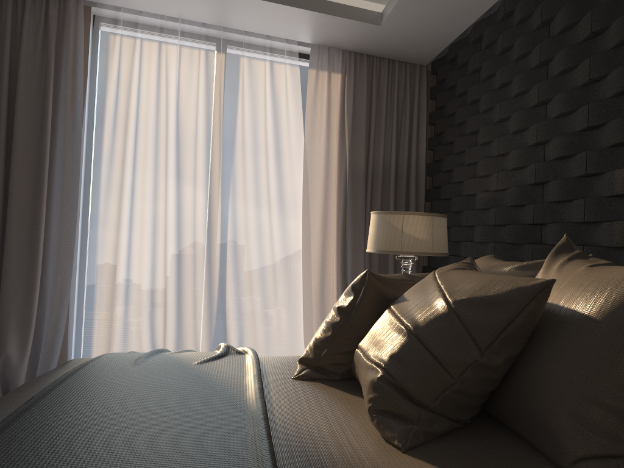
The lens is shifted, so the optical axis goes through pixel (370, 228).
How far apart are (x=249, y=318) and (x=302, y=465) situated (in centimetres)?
280

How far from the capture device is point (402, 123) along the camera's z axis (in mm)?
4266

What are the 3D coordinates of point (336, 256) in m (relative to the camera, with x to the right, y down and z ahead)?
(-0.26, 0.21, 4.04)

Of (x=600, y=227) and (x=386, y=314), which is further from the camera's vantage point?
(x=600, y=227)

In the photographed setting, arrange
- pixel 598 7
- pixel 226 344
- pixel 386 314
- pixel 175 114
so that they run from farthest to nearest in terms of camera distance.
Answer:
pixel 175 114 → pixel 598 7 → pixel 226 344 → pixel 386 314

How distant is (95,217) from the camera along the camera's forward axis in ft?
11.2

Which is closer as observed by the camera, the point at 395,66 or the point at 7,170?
the point at 7,170

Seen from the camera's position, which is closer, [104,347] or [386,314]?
[386,314]

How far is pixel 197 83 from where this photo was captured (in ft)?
12.0

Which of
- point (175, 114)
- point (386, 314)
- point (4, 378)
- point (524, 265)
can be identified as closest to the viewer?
point (386, 314)

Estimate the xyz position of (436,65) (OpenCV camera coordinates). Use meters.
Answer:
(0.50, -1.26, 4.13)

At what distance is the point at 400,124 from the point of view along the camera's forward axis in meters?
4.23

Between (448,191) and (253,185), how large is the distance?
1379 mm

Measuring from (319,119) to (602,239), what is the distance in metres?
2.38

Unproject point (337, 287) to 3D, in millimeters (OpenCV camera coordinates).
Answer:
(-248, 439, 4015)

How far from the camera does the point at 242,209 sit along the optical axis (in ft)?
12.3

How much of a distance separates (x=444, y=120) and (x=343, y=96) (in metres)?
0.78

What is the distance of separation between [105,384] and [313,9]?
2621 mm

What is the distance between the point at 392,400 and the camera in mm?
1252

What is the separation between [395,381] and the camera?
1.27 m

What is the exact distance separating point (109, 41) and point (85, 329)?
1.85 meters

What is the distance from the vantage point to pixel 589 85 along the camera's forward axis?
7.56ft

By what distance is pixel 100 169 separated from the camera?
3.44 meters
